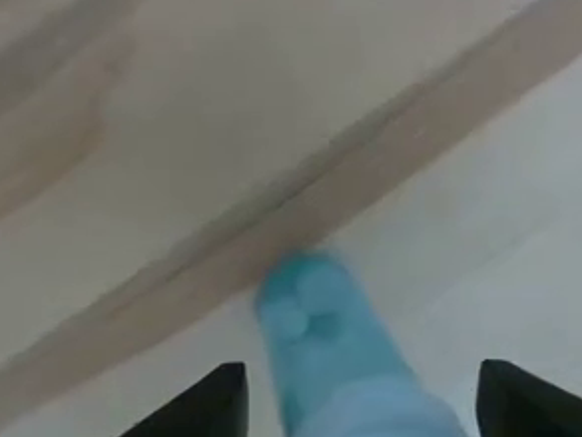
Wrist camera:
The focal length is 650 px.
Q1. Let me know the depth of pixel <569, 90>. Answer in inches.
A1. Approx. 5.3 in

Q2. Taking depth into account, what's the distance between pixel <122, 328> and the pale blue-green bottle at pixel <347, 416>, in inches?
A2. Approx. 2.8 in

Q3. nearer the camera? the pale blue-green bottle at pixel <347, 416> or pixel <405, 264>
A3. The pale blue-green bottle at pixel <347, 416>

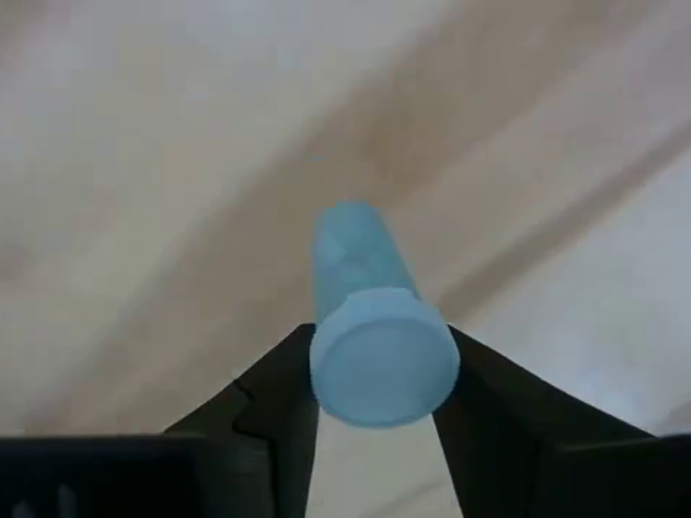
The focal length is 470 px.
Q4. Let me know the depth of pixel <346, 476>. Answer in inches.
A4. Approx. 9.0 in

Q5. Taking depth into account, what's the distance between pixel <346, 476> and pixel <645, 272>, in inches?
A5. Approx. 6.5 in

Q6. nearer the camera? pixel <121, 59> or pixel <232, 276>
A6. Pixel <121, 59>

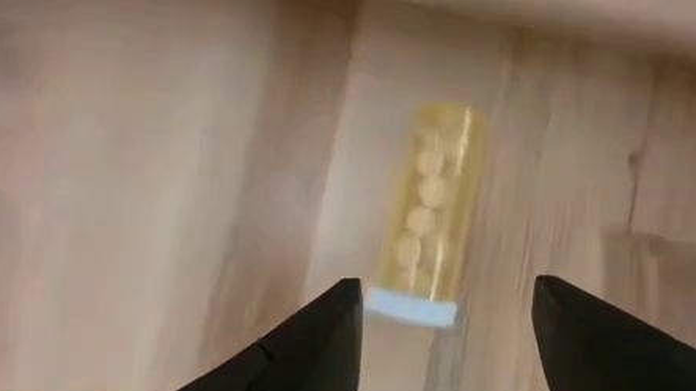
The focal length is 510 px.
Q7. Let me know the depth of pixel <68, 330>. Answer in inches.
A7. Approx. 6.7 in

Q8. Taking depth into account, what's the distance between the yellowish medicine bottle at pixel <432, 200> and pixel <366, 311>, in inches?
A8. Approx. 1.6 in

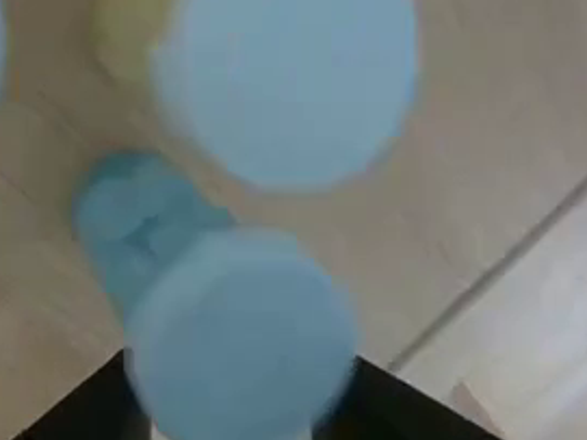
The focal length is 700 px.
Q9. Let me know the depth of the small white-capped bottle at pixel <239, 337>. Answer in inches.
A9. Approx. 3.2 in

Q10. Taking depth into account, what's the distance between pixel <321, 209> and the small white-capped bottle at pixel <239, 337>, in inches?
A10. Approx. 4.9 in

